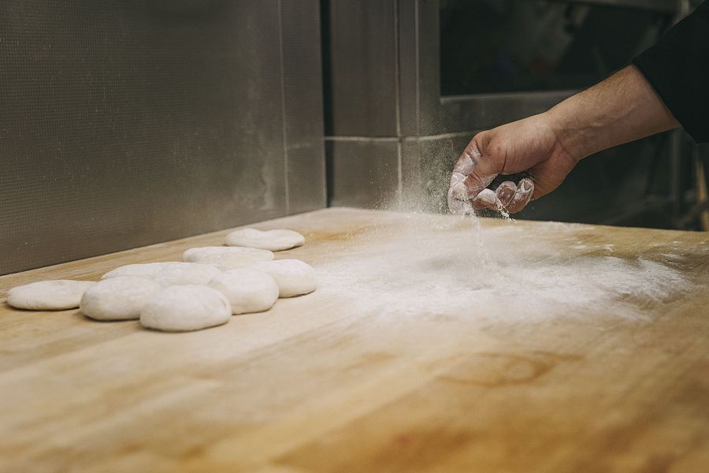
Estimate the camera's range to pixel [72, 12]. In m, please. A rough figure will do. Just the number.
1.6

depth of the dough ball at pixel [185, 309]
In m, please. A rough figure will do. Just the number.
1.2

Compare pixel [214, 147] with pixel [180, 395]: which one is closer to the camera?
pixel [180, 395]

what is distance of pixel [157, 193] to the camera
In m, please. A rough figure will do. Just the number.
1.7

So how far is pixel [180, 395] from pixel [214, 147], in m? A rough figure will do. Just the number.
0.8

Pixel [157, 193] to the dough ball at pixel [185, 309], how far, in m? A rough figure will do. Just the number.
0.5

